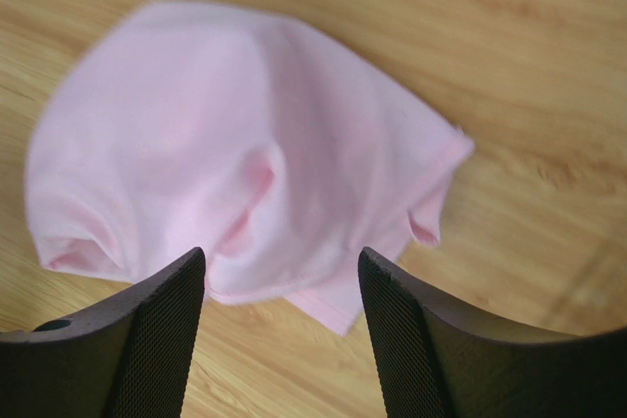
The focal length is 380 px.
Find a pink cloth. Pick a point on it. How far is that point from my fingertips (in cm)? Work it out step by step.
Where the fingertips would meet: pixel (283, 251), depth ≈ 14.9 cm
Pink cloth: pixel (231, 143), depth ≈ 21.8 cm
Ahead = object depth − fingertip depth = 21.8 − 14.9 = 6.9 cm
Right of the fingertips ≈ -3.0 cm
Down from the fingertips ≈ -5.5 cm
Total distance = √(ahead² + right² + down²) = √(6.9² + (-3.0)² + (-5.5)²) = 9.3 cm
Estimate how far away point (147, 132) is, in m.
0.25
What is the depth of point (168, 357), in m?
0.10
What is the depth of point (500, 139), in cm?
24.7
